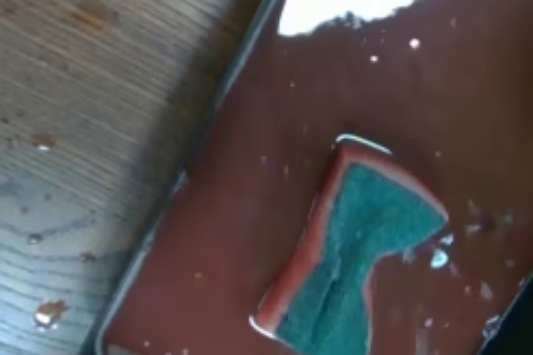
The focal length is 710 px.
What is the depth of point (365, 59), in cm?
30.6
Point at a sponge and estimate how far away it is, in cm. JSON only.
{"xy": [378, 215], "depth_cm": 30.1}
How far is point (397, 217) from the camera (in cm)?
30.0
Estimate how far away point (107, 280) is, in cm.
33.5
